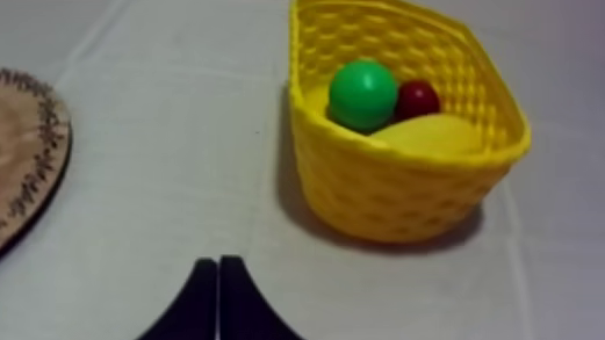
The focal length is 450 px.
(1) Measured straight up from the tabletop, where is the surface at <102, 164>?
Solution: It's 0.0 centimeters up.
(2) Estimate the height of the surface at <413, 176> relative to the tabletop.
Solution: It's 8.6 centimeters up.
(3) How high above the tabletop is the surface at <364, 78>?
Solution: It's 5.8 centimeters up.
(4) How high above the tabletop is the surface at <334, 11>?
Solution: It's 8.9 centimeters up.
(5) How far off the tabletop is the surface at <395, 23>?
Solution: It's 8.2 centimeters up.
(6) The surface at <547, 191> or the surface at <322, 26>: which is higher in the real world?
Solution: The surface at <322, 26> is higher.
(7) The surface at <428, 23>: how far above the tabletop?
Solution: It's 9.1 centimeters up.
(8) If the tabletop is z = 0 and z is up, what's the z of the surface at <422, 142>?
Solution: Its height is 7.7 centimeters.
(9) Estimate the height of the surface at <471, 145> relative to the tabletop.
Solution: It's 7.0 centimeters up.
